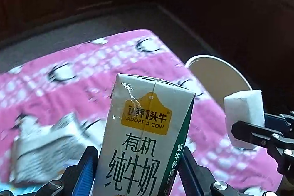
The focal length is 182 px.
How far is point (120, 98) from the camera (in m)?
0.103
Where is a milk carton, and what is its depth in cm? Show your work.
Pixel: (136, 157)
Edge pixels: (100, 152), (175, 171)
Size in the image = √((175 - 100)² + (171 - 152)²) = 77 px
True size ≈ 4.5 cm
Depth = focal length × true size / size in the image = 182 × 4.5 / 77 = 10.6 cm
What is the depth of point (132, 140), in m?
0.102
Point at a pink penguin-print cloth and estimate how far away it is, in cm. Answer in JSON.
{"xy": [52, 80], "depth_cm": 30.0}
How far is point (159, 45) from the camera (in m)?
0.401
